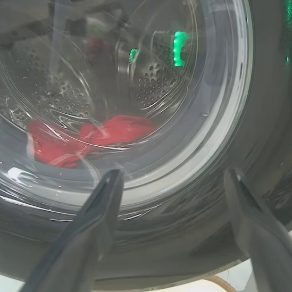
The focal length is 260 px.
depth from camera for the point at (14, 239)
1. 162 mm 2. 595 mm 3. 310 mm
Answer: 3
Distance from camera: which is greater, the bright red soft garments seen at (88, 137) or the point at (6, 219)?
1. the bright red soft garments seen at (88, 137) 2. the point at (6, 219)
Answer: 1
Tell me how far into the scene the point at (175, 132) sits, measured from the camera.
1. 565 mm 2. 340 mm
Answer: 2
Does the point at (77, 179) sit beyond the 800 mm mark from the camera?
1. No 2. Yes
Answer: 1
From where this photo was taken, how far away is the point at (13, 159)?
1. 330 mm 2. 234 mm
Answer: 1
